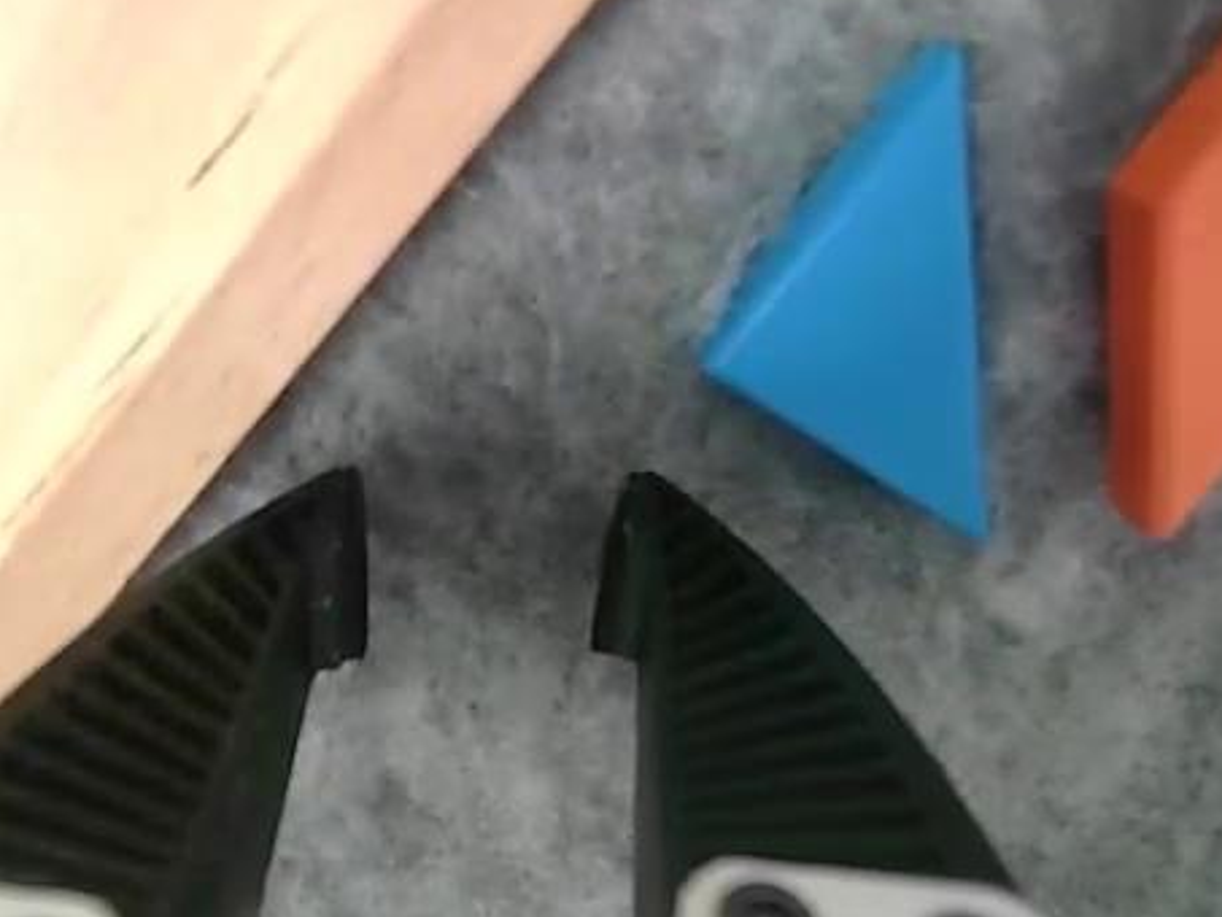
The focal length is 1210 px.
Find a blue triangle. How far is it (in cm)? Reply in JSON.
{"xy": [851, 333], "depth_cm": 10.8}
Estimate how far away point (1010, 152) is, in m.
0.109
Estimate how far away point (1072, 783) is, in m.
0.138
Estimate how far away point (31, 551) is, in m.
0.112
